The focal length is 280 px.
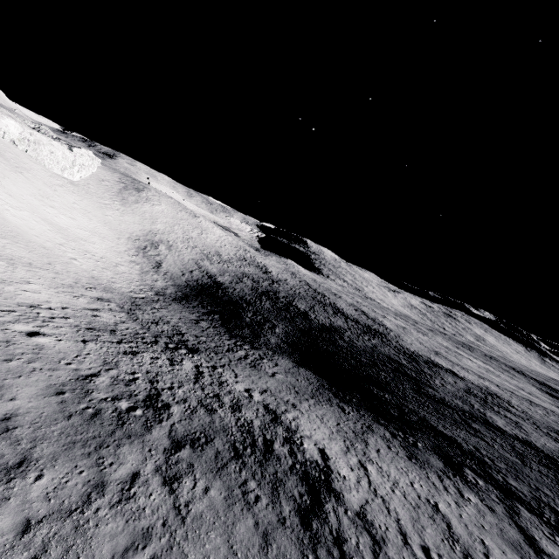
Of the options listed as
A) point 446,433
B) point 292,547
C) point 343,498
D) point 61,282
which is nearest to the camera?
point 292,547

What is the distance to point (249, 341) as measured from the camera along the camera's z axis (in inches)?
1678

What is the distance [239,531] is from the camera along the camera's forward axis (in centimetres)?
968

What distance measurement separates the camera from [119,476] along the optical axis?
9891 mm

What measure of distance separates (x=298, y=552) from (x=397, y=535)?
5.76 meters

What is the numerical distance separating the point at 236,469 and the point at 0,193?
5106 cm

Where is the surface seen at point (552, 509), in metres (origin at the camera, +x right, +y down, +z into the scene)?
(19.96, 16.83, 20.44)

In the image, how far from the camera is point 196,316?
153ft

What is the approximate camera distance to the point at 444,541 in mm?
13344

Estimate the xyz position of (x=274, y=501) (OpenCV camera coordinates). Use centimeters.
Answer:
(-20, 934, 1174)

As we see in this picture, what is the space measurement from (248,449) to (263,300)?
55.8 metres

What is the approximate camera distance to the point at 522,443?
1291 inches

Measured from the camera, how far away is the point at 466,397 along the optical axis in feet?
147

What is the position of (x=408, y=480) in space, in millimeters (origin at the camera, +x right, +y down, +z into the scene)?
(8246, 12887, 17891)

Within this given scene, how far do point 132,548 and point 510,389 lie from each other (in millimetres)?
91865

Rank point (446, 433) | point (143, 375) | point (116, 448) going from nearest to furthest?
point (116, 448) < point (143, 375) < point (446, 433)

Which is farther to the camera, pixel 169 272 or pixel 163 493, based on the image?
pixel 169 272

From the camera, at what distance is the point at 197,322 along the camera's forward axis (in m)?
43.4

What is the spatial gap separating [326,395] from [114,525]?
24.7 metres

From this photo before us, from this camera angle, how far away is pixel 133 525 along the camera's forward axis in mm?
8414

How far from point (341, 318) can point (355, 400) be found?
48978 mm

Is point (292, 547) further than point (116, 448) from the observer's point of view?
No

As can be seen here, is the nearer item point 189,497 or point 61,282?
point 189,497
